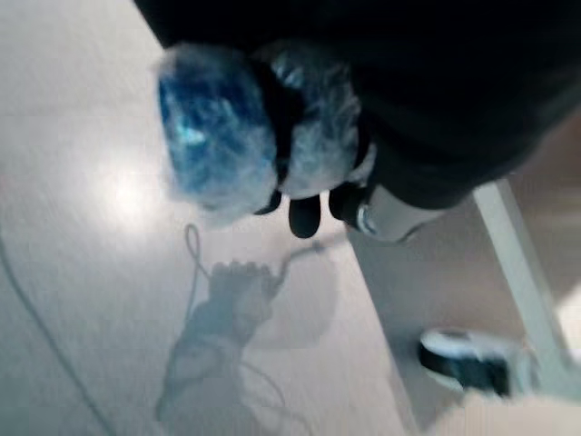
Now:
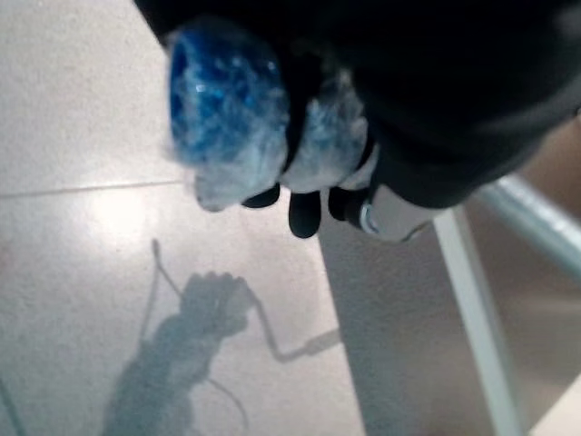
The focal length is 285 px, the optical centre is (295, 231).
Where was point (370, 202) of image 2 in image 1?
on the gripper
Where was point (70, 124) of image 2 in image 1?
[34, 45]
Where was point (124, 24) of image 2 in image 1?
out of view
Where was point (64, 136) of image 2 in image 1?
[30, 58]
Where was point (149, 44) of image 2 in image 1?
out of view
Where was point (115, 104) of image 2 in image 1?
[78, 21]
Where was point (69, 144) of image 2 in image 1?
[36, 65]
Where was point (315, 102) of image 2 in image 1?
moved
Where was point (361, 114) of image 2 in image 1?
on the gripper
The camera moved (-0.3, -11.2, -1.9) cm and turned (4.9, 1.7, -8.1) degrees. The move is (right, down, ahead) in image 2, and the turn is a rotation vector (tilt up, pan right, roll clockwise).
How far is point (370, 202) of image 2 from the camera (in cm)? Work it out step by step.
Same point in image 1: it moves with the camera, so can't triangulate
Depth by eye ≈ 11.5 cm
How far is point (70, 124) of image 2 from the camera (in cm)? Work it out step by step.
Same point in image 1: (34, 45)
Lens distortion: small
Corrected for the turn = (34, 45) rotated by (-4.9, -1.7, 8.1) degrees = (60, 40)
Disparity in y = 40 − 124 = -84 px
Pixels from centre = 40 − 231 = -191 px
Depth = (focal length × move down − pixels from centre × move ahead) / disparity = (285 × (-11.2) − (-191) × (-1.9)) / (-84) = (-3192 − 362.9) / (-84) = -3554.9 / (-84) = 42.3 cm
